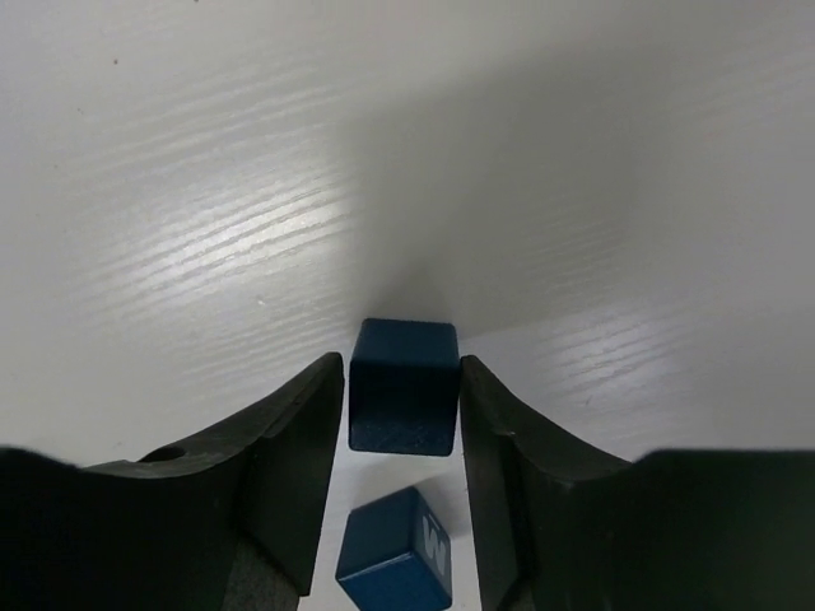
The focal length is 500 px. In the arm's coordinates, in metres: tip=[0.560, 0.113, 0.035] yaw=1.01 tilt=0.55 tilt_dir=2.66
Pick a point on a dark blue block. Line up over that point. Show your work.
Dark blue block: at (403, 387)
Where the gripper would land: (399, 366)
Error right in the picture ≈ 0.002 m
Error up in the picture ≈ 0.000 m
Picture right, in the arm's axes = (cos(yaw), sin(yaw)) = (cos(1.01), sin(1.01)) = (0.532, 0.847)
Picture up, in the arm's axes = (-sin(yaw), cos(yaw)) = (-0.847, 0.532)
Move = error right × picture right + error up × picture up = 0.002 × (0.532, 0.847) + 0.000 × (-0.847, 0.532) = (0.001, 0.002) m
Goal = tip + move = (0.560, 0.113) + (0.001, 0.002) = (0.561, 0.115) m
Distance to move = √(0.001² + 0.002²) = 0.002 m
Already lined up (within 0.02 m)? 0.002 < 0.02, so yes
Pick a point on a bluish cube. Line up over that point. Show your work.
Bluish cube: at (395, 567)
Where the gripper would land: (399, 366)
Error right in the picture ≈ -0.001 m
Error up in the picture ≈ -0.064 m
Picture right, in the arm's axes = (cos(yaw), sin(yaw)) = (cos(1.01), sin(1.01)) = (0.532, 0.847)
Picture up, in the arm's axes = (-sin(yaw), cos(yaw)) = (-0.847, 0.532)
Move = error right × picture right + error up × picture up = -0.001 × (0.532, 0.847) + (-0.064) × (-0.847, 0.532) = (0.054, -0.035) m
Goal = tip + move = (0.560, 0.113) + (0.054, -0.035) = (0.614, 0.078) m
Distance to move = √(0.054² + (-0.035)²) = 0.064 m
Already lined up (within 0.02 m)? 0.064 ≥ 0.02, so no
